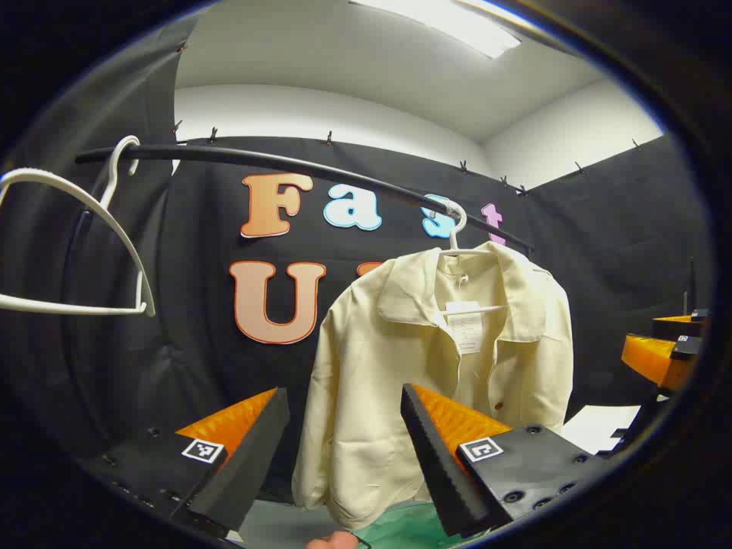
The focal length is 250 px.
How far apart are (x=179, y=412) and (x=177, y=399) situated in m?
0.055

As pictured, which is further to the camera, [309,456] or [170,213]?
[170,213]

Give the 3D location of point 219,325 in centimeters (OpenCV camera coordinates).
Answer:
(-46.9, 18.7, 67.2)

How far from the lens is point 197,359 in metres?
0.612

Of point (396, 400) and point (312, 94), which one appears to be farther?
point (312, 94)

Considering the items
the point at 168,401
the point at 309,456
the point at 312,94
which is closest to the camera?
the point at 309,456

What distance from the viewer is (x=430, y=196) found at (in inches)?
40.62

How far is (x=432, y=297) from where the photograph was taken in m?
0.318

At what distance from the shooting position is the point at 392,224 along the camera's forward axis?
3.072ft

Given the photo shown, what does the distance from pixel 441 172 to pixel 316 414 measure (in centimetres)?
122.0

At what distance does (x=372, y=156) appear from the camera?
105.8 centimetres

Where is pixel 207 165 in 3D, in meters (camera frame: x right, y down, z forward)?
(-0.657, -0.531, 0.773)

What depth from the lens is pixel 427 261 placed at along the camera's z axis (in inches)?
13.45

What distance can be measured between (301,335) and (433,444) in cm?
69.9

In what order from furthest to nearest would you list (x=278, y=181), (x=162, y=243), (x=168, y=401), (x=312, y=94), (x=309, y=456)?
(x=312, y=94)
(x=278, y=181)
(x=162, y=243)
(x=168, y=401)
(x=309, y=456)

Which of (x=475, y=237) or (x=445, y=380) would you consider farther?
(x=475, y=237)

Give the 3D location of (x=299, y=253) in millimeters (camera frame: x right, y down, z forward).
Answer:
(-222, -80, 791)

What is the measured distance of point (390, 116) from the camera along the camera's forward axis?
200.8 centimetres

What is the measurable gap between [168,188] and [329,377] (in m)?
0.990

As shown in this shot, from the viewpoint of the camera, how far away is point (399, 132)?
6.384 feet

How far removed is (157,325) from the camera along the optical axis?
55.7 centimetres

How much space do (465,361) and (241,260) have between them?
72.1 centimetres

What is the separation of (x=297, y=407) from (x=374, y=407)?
535 millimetres
